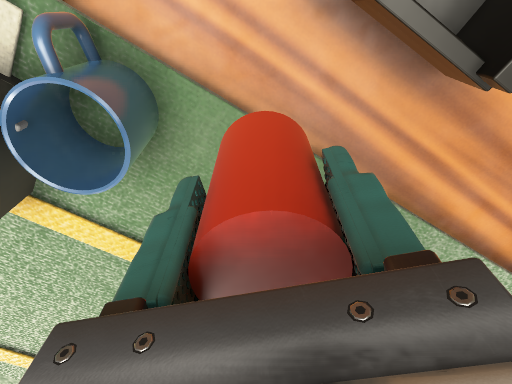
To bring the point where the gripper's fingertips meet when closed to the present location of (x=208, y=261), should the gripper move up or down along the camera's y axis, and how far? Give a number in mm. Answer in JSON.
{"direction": "down", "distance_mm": 26}

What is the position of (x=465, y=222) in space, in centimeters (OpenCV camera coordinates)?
(25.8, 3.8, 38.4)

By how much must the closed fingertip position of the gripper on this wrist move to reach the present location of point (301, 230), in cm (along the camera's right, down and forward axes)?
(1.0, 1.5, -5.7)

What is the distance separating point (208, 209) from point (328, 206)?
43mm

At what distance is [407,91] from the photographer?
0.994 feet

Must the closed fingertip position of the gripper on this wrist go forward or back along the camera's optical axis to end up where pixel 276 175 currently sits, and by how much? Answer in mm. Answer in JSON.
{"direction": "back", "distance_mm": 41}

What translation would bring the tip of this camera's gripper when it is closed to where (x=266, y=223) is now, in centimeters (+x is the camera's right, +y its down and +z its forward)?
(-0.1, 1.2, -5.8)

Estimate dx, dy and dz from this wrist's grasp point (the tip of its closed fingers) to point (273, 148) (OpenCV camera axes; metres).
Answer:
(0.003, -0.016, -0.021)

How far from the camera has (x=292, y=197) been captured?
101 mm

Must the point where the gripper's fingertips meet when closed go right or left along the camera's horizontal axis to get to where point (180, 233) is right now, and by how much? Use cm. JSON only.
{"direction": "left", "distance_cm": 3.2}

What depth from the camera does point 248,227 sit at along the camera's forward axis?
9.6 centimetres

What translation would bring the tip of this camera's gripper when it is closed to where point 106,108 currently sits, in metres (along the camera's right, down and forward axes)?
(-0.106, -0.054, 0.058)

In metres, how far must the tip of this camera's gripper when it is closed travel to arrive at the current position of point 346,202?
0.056

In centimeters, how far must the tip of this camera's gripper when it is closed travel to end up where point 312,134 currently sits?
19.0

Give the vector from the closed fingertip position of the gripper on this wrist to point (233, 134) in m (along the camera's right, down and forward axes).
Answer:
(-0.016, -0.027, 0.009)

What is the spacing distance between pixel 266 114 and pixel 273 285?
0.099m

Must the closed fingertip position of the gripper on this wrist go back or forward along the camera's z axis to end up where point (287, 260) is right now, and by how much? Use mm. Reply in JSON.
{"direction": "back", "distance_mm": 50}

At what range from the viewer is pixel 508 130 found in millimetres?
323

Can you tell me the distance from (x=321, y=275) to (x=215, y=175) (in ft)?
0.202

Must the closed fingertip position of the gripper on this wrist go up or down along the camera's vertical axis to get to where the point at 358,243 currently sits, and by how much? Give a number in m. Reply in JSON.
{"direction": "down", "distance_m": 0.017}
